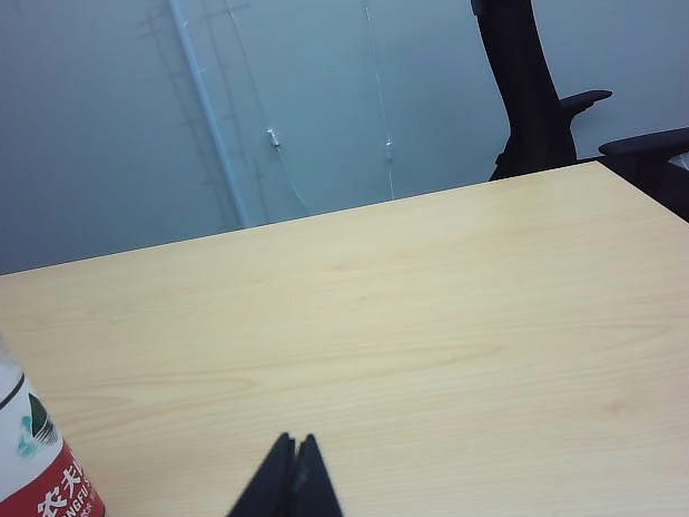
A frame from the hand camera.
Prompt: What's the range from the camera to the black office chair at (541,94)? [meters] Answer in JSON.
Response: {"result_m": 1.13}

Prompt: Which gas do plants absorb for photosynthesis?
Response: Carbon dioxide.

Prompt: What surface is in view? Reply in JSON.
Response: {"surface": "table", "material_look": "light wood grain"}

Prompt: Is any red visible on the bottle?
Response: Yes, on its label.

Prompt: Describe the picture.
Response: A mostly empty light wood-grain table has a bottle with a red and white label at its left edge, dark gripper tips at the bottom, and a black office chair behind it near a pale wall.

